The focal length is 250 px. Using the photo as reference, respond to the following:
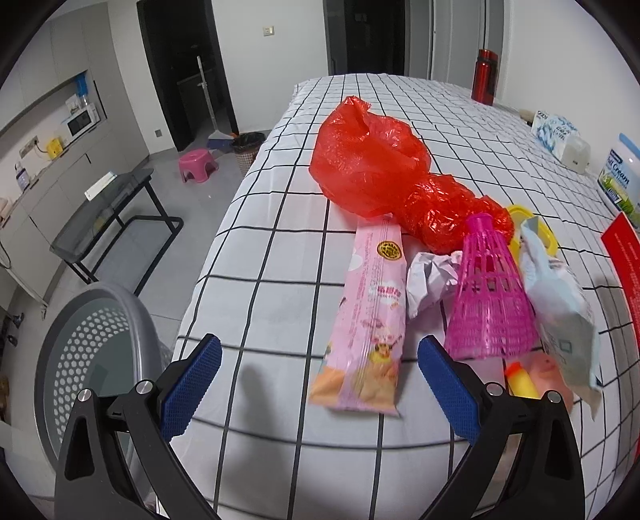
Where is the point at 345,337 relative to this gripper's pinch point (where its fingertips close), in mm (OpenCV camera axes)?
(12, -1, -15)

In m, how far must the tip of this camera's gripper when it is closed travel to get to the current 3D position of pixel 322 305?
0.019

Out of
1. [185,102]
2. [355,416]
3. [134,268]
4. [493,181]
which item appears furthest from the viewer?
[185,102]

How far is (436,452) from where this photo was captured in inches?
3.40

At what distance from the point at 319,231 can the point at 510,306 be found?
136mm

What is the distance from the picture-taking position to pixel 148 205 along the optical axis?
5.205ft

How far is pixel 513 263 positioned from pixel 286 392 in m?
0.129

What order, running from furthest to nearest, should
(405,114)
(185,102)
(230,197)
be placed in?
1. (185,102)
2. (230,197)
3. (405,114)

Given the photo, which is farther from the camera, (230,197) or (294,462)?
(230,197)

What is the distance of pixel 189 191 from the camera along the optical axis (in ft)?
5.370

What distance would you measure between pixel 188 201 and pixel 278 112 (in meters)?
1.178

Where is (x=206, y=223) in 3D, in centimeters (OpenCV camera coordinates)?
(-70.0, -27.2, 137.3)

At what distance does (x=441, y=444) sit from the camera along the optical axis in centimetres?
8.8

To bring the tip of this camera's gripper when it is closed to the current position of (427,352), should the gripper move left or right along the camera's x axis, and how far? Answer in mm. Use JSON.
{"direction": "right", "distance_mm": 50}

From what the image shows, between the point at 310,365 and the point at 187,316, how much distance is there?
89 mm

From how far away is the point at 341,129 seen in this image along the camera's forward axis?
0.126 m

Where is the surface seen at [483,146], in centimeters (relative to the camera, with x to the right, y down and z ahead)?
(24.5, -18.3, 27.7)

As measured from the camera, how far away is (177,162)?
6.670 feet

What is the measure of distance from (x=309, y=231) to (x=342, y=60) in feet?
11.160

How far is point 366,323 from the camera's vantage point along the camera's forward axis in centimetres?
11.5

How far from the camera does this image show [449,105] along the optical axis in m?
0.412

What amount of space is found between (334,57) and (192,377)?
137.56 inches

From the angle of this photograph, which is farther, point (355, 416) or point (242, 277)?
point (242, 277)

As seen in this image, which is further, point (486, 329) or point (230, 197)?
point (230, 197)

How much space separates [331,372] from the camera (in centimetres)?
10.5

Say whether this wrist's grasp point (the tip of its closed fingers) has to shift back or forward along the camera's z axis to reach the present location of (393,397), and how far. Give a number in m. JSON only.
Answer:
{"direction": "back", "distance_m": 0.029}

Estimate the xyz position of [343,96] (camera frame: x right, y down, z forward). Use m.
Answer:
(0.050, -0.376, 0.441)
